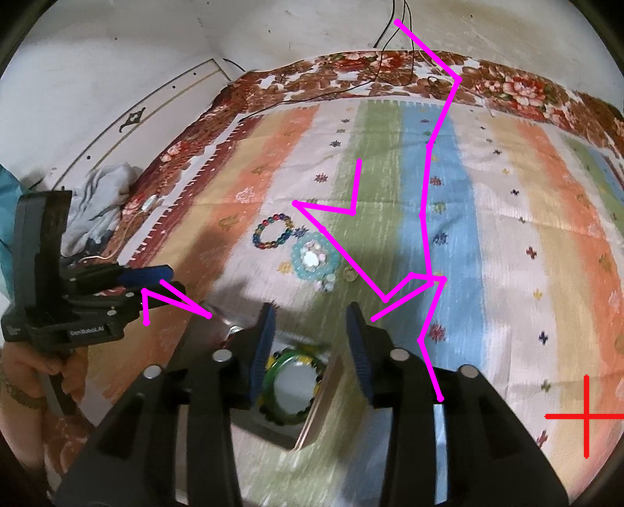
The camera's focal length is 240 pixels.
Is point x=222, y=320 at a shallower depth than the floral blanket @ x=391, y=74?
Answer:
Yes
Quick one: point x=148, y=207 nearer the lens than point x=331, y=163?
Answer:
No
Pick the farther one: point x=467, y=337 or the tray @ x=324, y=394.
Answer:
point x=467, y=337
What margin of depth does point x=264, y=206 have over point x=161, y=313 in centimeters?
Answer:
8.8
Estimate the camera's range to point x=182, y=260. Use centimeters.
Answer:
35.9
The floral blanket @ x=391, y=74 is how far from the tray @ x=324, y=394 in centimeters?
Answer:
91.1
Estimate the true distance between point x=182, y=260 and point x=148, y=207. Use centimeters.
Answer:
27.6
